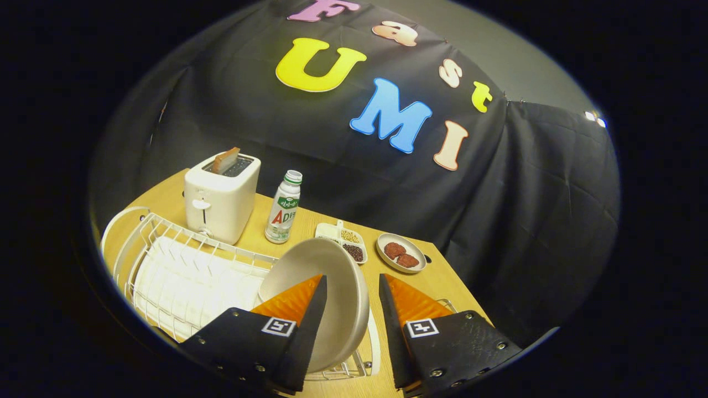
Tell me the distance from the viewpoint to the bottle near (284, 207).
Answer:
About 33.4 centimeters
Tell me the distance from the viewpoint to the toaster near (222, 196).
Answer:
About 23.0 centimeters
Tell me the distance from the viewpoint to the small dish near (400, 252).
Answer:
About 57.3 centimeters
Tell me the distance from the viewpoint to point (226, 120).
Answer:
About 47.1 centimeters
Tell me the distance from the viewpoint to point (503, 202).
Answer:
About 81.6 centimeters
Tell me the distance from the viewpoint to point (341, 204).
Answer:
About 78.9 centimeters
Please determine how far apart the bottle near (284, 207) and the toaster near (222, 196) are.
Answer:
About 12.8 centimeters
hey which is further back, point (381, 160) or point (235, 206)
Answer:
Point (381, 160)
